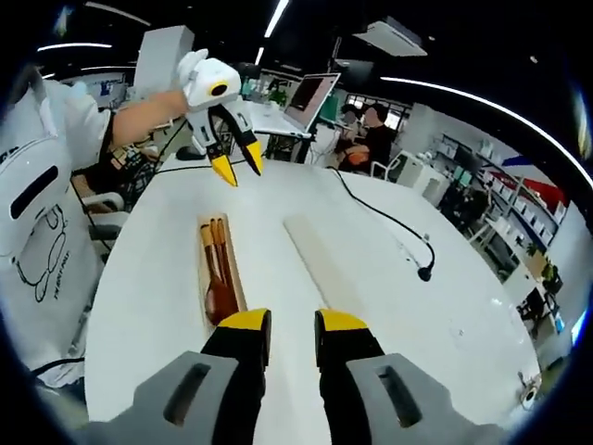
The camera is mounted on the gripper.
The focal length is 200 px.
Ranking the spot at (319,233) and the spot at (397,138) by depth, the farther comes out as the spot at (397,138).
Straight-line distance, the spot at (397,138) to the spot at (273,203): 5502 mm.
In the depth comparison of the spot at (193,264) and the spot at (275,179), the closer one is the spot at (193,264).
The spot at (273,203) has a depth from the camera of 439 mm.
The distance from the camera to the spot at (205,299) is 209 mm.
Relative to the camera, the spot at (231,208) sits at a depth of 383 mm.
